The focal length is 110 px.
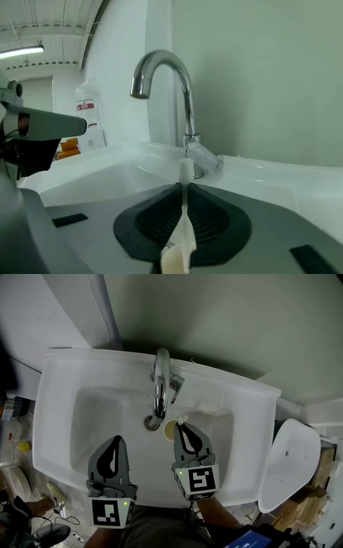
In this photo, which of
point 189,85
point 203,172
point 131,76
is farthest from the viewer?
point 131,76

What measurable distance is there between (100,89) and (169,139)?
102.3cm

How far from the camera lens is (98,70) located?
103.8 cm

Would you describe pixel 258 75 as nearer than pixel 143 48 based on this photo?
Yes

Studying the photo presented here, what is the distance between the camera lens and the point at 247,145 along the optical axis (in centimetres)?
34.0

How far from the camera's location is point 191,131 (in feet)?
0.774

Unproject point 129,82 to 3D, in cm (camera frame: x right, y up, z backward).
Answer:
(-22.3, 27.9, -51.2)

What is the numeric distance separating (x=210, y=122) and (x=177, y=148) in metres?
0.182

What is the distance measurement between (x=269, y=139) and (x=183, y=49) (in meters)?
0.533

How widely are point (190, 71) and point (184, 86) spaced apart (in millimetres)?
308

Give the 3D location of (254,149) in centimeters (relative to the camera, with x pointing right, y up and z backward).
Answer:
(29.4, -4.8, -32.3)

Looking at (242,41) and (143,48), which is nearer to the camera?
(242,41)

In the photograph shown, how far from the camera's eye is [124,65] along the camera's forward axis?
0.524 meters

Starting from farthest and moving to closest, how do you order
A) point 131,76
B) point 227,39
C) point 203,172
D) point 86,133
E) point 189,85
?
point 86,133 → point 131,76 → point 227,39 → point 203,172 → point 189,85

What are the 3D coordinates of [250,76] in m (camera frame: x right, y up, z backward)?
(0.261, 0.202, -0.276)

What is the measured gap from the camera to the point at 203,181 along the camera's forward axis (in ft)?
0.793

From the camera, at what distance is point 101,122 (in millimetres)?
1155

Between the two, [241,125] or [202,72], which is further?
[202,72]

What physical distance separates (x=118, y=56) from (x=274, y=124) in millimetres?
885

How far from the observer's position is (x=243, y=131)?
0.341 m

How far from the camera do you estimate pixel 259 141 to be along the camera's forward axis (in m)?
0.307

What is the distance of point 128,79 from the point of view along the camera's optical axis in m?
0.516

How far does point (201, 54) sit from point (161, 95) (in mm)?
254
